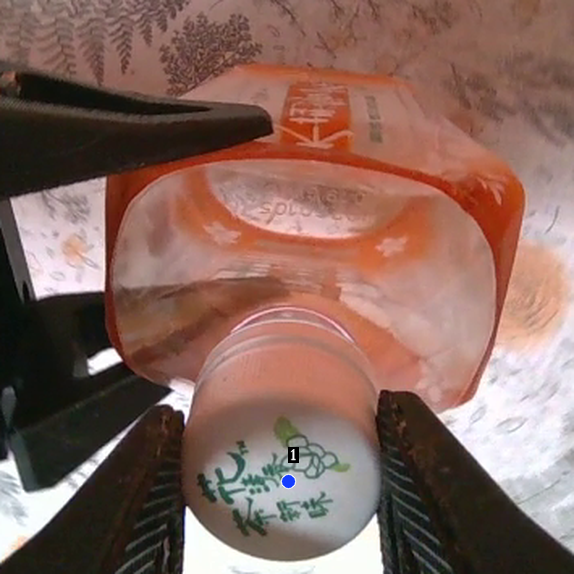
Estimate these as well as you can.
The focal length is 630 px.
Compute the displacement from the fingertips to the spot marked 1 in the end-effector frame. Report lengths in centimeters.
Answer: 0.1 centimeters right, 0.0 centimeters down, 0.9 centimeters back
